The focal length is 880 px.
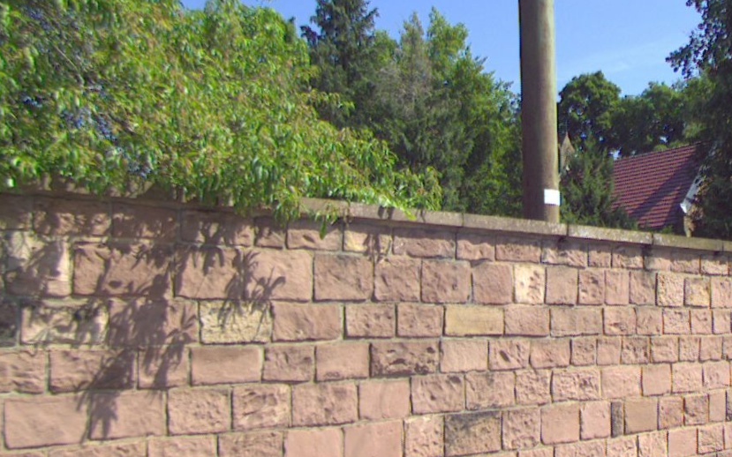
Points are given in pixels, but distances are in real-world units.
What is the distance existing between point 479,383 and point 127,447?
6.93ft

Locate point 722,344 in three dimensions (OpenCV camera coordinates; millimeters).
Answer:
(2843, 883, 6667)

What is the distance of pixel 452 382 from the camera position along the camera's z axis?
16.8ft

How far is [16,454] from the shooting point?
3.81 m

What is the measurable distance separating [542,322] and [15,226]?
10.3 ft

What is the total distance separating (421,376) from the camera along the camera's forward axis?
5.00m

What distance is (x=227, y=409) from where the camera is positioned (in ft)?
14.3

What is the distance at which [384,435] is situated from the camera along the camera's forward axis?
190 inches

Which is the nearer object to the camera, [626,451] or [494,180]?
[626,451]

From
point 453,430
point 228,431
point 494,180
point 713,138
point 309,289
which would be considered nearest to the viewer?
point 228,431

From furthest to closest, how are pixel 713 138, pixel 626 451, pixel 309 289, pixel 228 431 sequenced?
pixel 713 138 → pixel 626 451 → pixel 309 289 → pixel 228 431

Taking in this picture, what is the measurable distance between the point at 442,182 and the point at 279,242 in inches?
855

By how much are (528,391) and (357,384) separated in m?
1.31

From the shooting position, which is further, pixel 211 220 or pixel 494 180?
pixel 494 180

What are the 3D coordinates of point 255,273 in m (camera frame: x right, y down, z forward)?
(-0.54, 0.22, 4.49)

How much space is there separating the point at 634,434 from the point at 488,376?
1.46 metres

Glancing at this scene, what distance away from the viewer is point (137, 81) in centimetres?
451

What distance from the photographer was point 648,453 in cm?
604

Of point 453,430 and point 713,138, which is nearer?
point 453,430

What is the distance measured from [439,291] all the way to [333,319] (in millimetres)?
754

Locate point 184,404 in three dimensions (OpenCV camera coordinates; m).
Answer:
(-0.85, 0.81, 4.25)

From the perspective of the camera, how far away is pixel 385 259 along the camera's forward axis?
16.3 feet

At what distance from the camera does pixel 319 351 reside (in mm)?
4666
